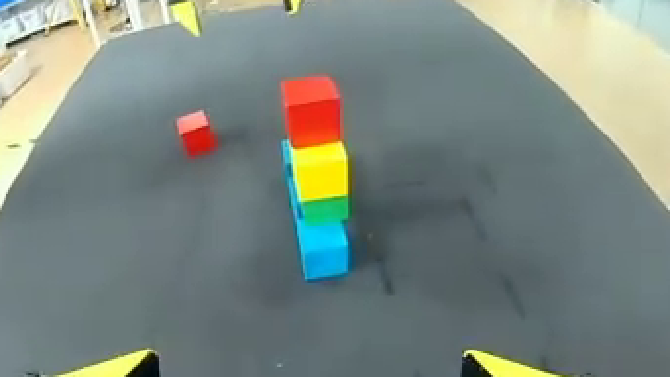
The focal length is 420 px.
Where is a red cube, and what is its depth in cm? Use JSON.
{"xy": [309, 99], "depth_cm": 22.1}
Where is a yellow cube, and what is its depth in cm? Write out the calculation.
Location: (319, 167)
Endpoints: (317, 146), (326, 199)
Size in pixels = √((326 − 317)² + (199 − 146)²) = 54 px
True size ≈ 3.2 cm
Distance from the camera = focal length × true size ÷ size in pixels = 420 × 3.2 ÷ 54 = 24.9 cm
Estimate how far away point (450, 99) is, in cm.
43.7
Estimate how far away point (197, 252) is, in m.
0.304
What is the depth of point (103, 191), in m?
0.363
